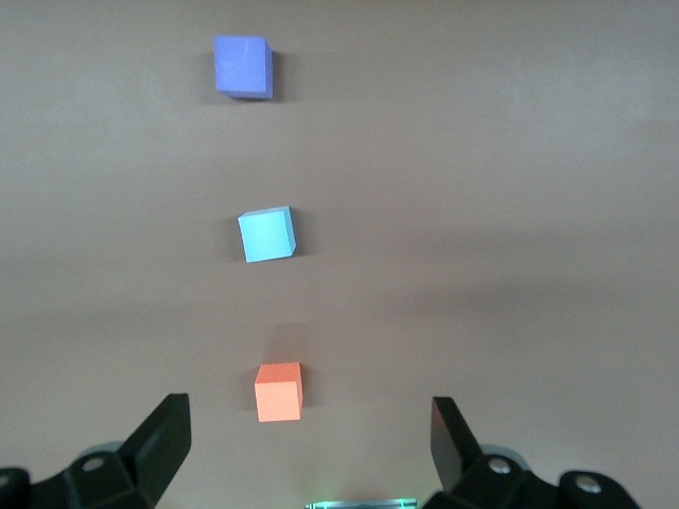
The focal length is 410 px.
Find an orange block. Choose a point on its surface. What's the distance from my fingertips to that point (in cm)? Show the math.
Where the fingertips would meet: pixel (315, 405), depth ≈ 16.4 cm
Orange block: pixel (277, 392), depth ≈ 59.0 cm
Ahead = object depth - fingertip depth = 59.0 - 16.4 = 42.6 cm
Right of the fingertips ≈ -8.2 cm
Down from the fingertips ≈ 13.7 cm
Straight-line distance = √(ahead² + right² + down²) = √(42.6² + (-8.2)² + 13.7²) = 45.5 cm
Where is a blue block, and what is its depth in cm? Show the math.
Position in the image: (266, 233)
Edges: (263, 210), (271, 258)
Apparent size = √((271 - 263)² + (258 - 210)²) = 49 px
True size ≈ 6.3 cm
Distance = focal length · true size / apparent size = 410 · 6.3 / 49 = 52.7 cm
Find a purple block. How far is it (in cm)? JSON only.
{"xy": [242, 66], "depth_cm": 48.5}
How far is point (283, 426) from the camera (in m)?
0.669
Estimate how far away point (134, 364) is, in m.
0.635
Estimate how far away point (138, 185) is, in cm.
57.2
